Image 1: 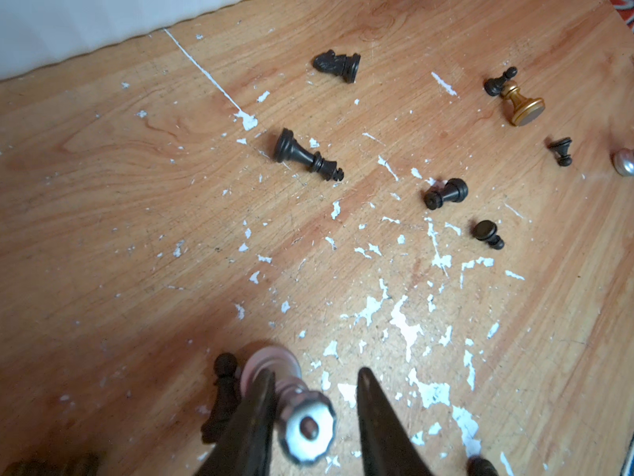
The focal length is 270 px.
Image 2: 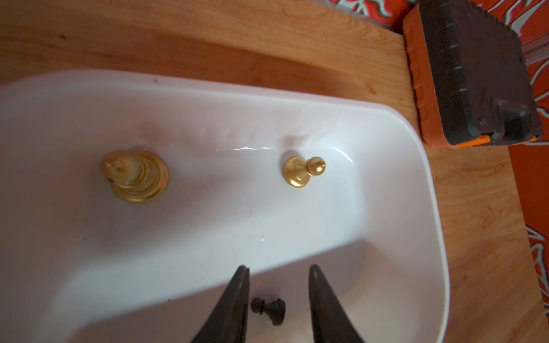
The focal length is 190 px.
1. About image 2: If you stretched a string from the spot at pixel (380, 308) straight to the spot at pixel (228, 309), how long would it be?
Around 0.151 m.
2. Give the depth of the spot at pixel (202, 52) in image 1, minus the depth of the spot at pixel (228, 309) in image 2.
0.098 m.
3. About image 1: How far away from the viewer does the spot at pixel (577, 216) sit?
Around 0.245 m.
